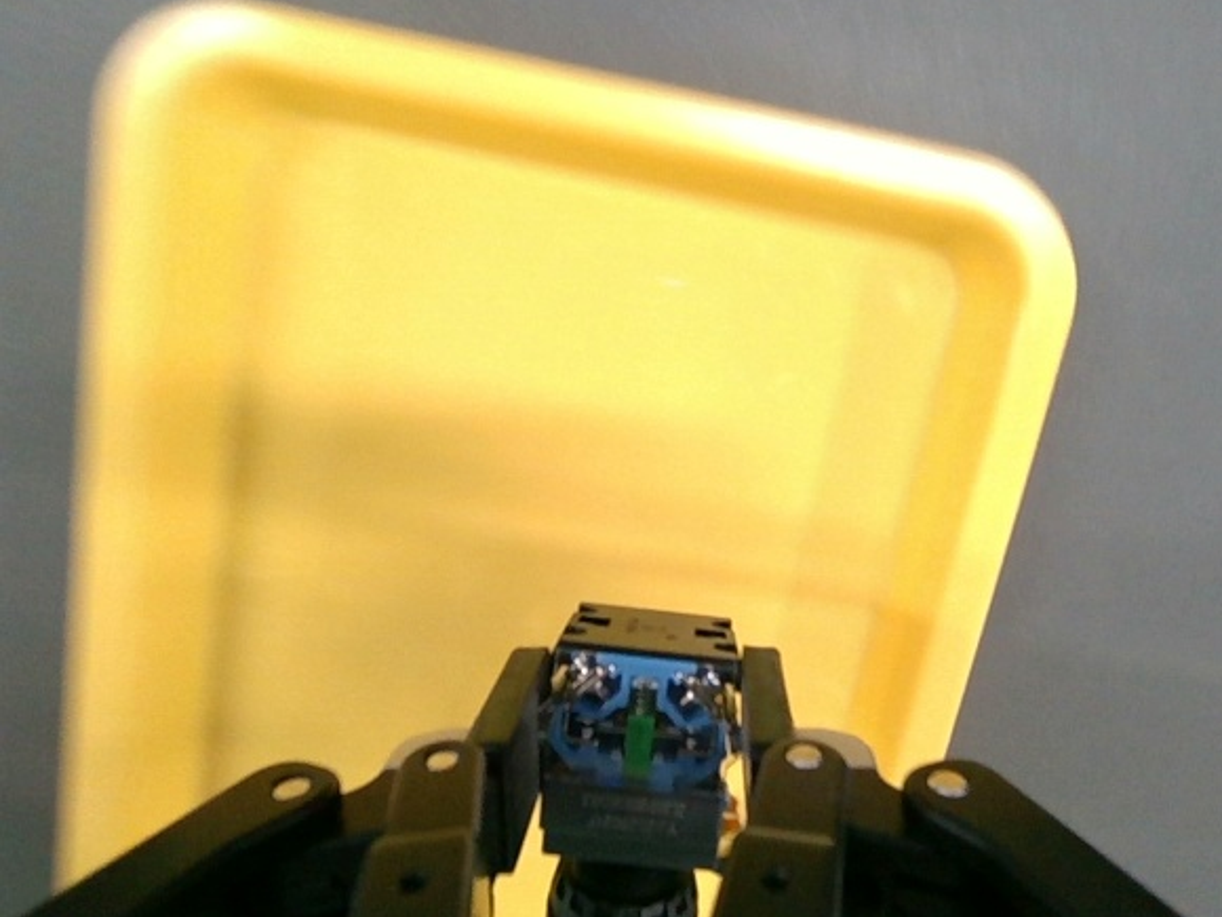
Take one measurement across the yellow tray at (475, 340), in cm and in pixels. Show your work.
Actual span ≈ 26.8 cm
Edges: (83, 436), (1022, 484)
Span in pixels = √((1022 − 83)² + (484 − 436)²) = 940 px
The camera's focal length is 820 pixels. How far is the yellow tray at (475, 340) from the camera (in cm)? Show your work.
Depth = focal length × actual span ÷ span in pixels = 820 × 26.8 ÷ 940 = 23.4 cm
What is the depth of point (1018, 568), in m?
0.266
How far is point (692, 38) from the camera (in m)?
0.235
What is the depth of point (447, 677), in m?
0.273
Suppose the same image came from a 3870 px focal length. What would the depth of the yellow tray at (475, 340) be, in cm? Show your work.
Depth = focal length × actual span ÷ span in pixels = 3870 × 26.8 ÷ 940 = 110.3 cm
